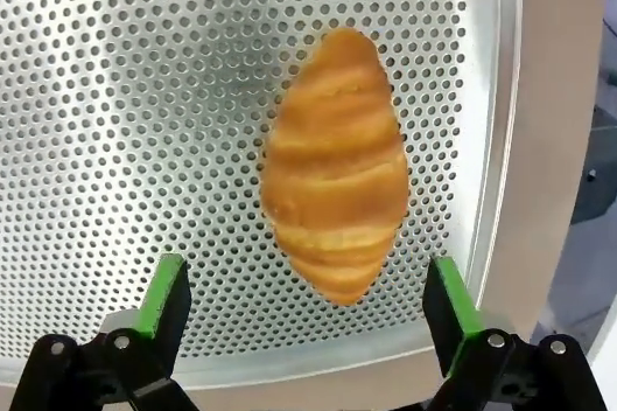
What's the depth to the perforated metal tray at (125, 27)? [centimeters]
Approximately 17.9 centimeters
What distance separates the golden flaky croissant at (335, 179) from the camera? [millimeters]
Approximately 175 millimeters
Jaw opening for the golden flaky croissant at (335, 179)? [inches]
Approximately 2.5 inches
